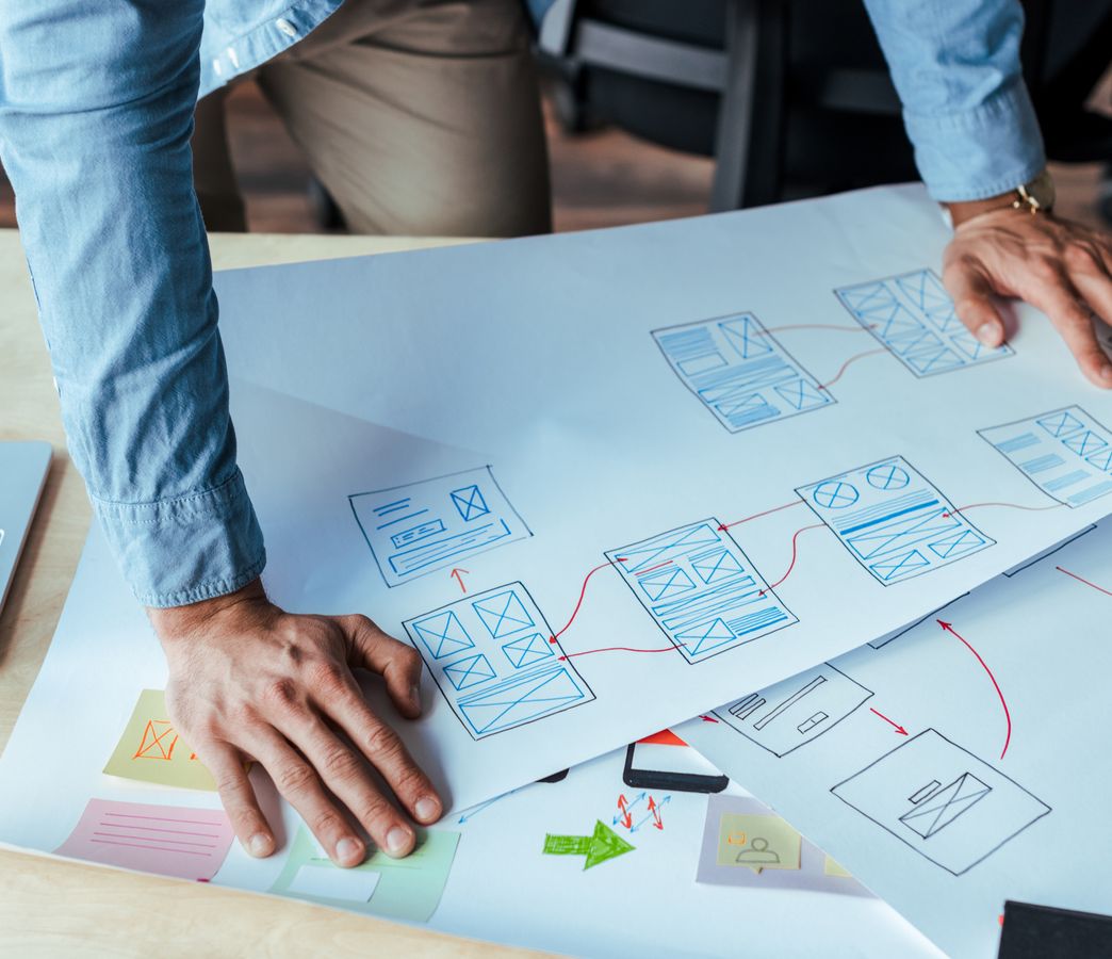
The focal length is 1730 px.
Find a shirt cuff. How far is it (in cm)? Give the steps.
Position in the image: (185, 543)
Opposite edges: (112, 548), (261, 538)
Size in the image = √((261 − 112)² + (548 − 538)²) = 149 px
Physical size ≈ 7.8 cm
Depth = focal length × physical size ÷ size in the image = 1730 × 7.8 ÷ 149 = 90.6 cm
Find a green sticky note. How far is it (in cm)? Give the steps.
Position in the image: (373, 878)
Opposite edges: (271, 887), (446, 876)
Size in the image = √((446 − 271)² + (887 − 876)²) = 175 px
Physical size ≈ 8.2 cm
Depth = focal length × physical size ÷ size in the image = 1730 × 8.2 ÷ 175 = 81.1 cm
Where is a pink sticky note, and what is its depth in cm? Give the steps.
Position in the image: (150, 839)
Opposite edges: (72, 832), (230, 843)
Size in the image = √((230 − 72)² + (843 − 832)²) = 158 px
Physical size ≈ 7.6 cm
Depth = focal length × physical size ÷ size in the image = 1730 × 7.6 ÷ 158 = 83.2 cm
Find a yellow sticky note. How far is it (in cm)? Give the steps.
Position in the image: (157, 749)
Opposite edges: (130, 719), (209, 790)
Size in the image = √((209 − 130)² + (790 − 719)²) = 106 px
Physical size ≈ 5.3 cm
Depth = focal length × physical size ÷ size in the image = 1730 × 5.3 ÷ 106 = 86.5 cm
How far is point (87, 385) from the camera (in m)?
0.887
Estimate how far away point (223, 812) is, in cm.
84.0
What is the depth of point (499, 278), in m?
1.113
